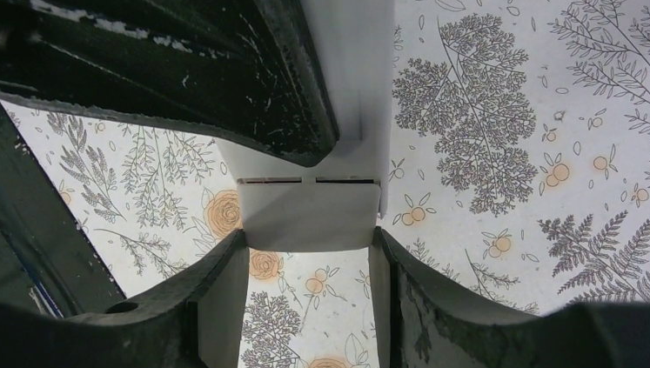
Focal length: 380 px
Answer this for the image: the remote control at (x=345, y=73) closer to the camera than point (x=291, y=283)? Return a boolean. True
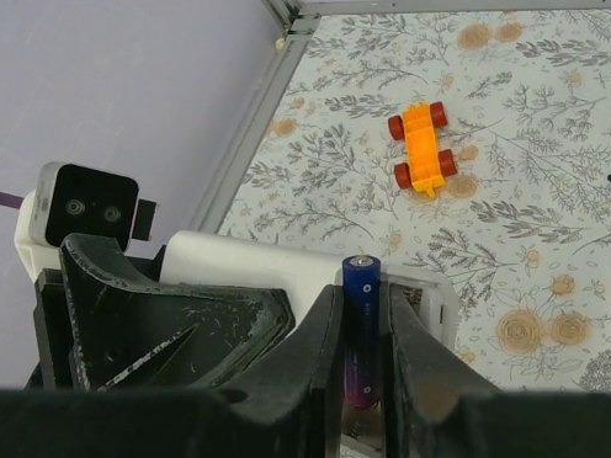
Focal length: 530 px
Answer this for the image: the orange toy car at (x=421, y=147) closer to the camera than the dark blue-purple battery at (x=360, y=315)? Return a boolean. False
